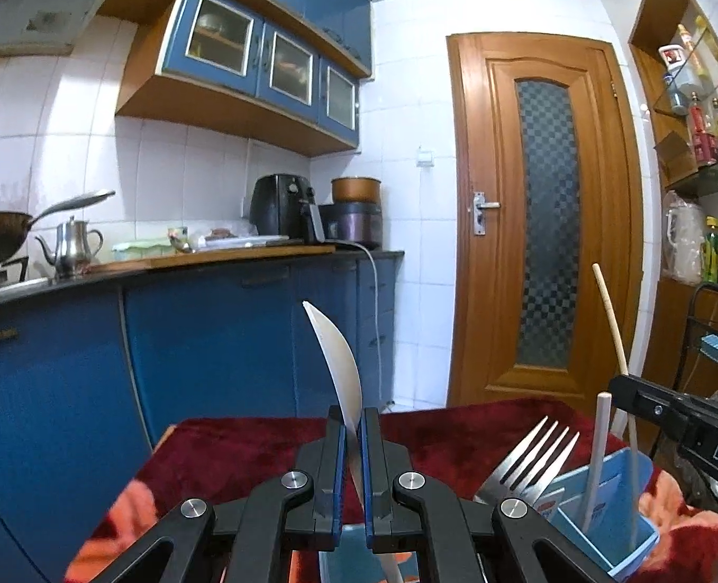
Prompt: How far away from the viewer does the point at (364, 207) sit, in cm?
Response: 136.9 cm, roughly.

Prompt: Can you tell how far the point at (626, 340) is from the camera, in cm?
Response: Approximately 106.4 cm.

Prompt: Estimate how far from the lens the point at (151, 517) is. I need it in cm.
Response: 18.5 cm or so.

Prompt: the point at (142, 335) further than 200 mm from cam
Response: Yes

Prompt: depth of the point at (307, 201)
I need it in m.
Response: Looks like 1.168 m.

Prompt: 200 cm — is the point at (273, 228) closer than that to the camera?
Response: Yes

